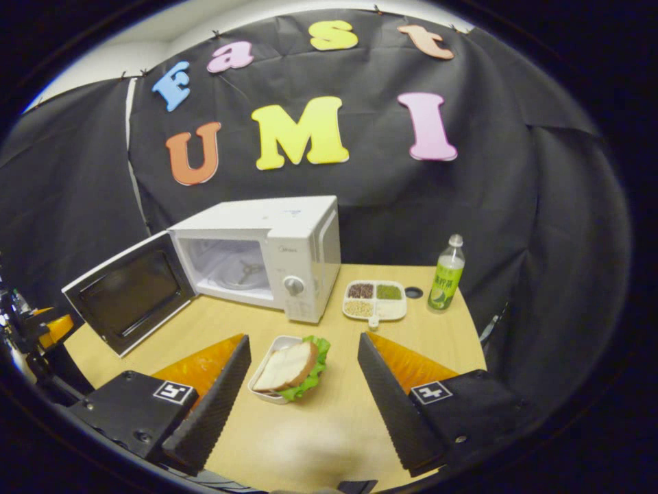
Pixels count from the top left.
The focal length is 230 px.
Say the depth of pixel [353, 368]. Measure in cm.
36.2 cm
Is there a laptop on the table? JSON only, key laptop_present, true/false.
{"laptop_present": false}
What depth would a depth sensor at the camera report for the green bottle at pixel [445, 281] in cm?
44.1 cm
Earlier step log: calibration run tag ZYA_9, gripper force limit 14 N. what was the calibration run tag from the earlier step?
ZYA_9
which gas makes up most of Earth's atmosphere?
Nitrogen
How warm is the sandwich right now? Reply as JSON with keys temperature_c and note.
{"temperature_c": null, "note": "can't tell temperature from a photo"}
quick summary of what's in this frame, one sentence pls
A gripper with two orange-backed fingers faces a light wooden table holding an open white microwave, a sandwich with lettuce in a white container, a divided tray of beans or grains and a bottle, with colorful letters on a black curtain behind.
